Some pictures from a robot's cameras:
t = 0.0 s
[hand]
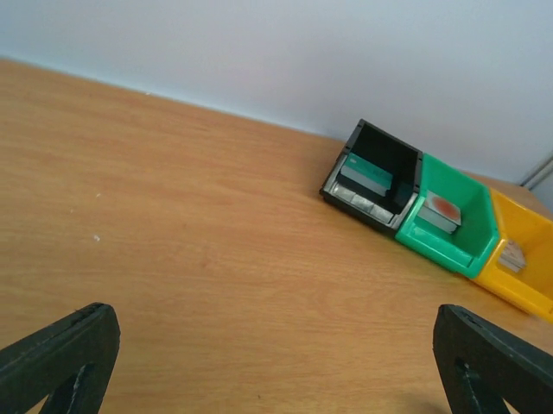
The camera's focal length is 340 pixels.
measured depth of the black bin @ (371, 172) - 22.8 inches.
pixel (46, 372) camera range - 2.6 inches.
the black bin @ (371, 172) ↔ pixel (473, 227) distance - 7.0 inches.
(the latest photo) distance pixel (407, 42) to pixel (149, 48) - 16.9 inches.
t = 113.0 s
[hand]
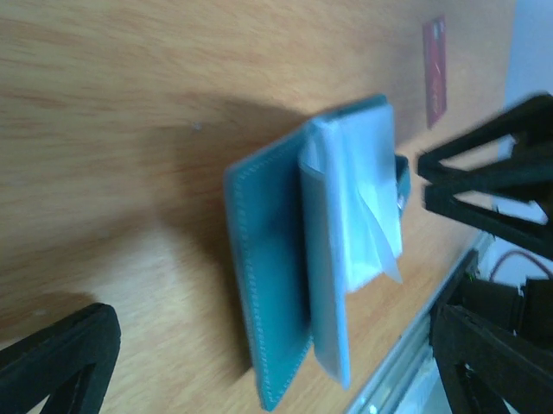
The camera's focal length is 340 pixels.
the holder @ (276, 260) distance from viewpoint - 4.9 inches.
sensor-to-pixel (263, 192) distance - 4.5 inches.
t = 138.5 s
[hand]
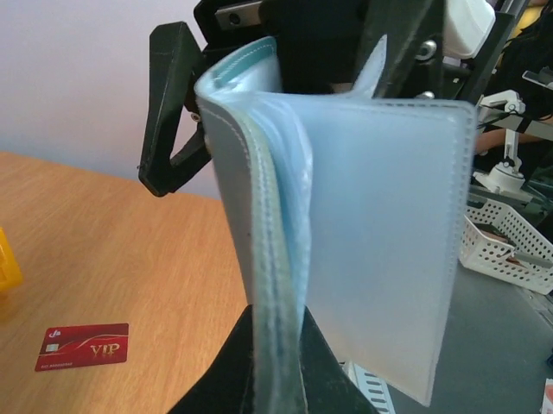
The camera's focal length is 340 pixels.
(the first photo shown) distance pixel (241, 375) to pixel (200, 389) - 1.4 inches.
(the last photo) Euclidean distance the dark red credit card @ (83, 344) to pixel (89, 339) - 0.3 inches.
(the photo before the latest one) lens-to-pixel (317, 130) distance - 5.7 inches.
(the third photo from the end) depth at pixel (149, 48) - 21.1 inches.
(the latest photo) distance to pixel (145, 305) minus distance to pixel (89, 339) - 2.3 inches.
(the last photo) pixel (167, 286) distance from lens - 18.7 inches.
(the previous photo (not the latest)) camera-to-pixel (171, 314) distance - 4.6 inches.
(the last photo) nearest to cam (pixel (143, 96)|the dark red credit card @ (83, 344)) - The dark red credit card @ (83, 344).
